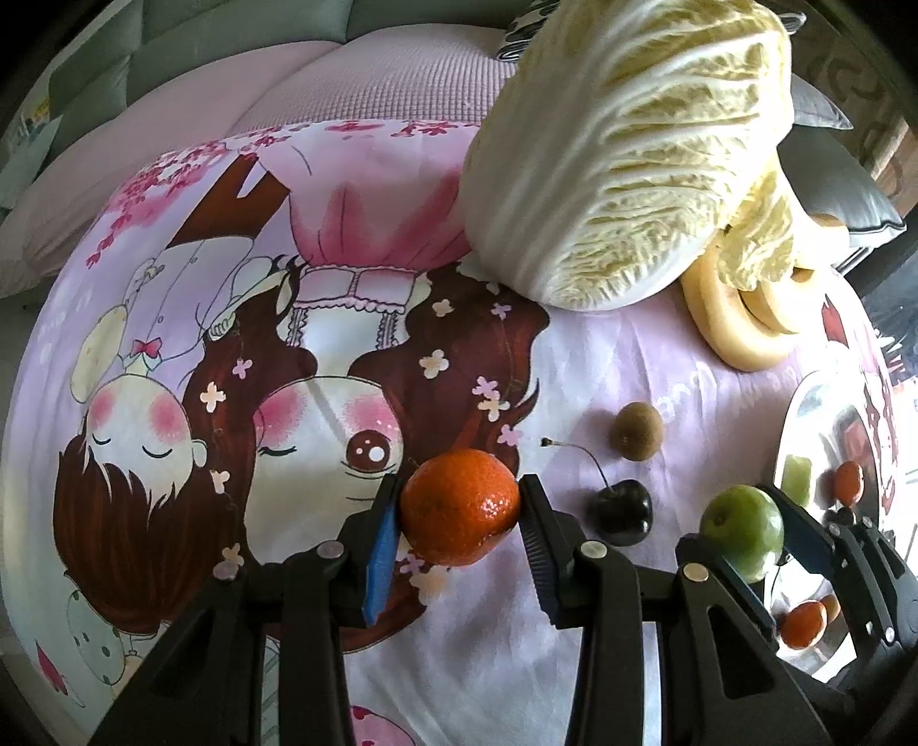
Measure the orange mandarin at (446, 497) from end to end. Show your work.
Physical size ≈ 3.5 cm
Endpoints: (417, 468), (495, 546)
Size in the image = √((495 - 417)² + (546 - 468)²) = 110 px
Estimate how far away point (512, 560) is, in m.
0.137
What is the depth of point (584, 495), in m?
0.148
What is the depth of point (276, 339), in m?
0.154
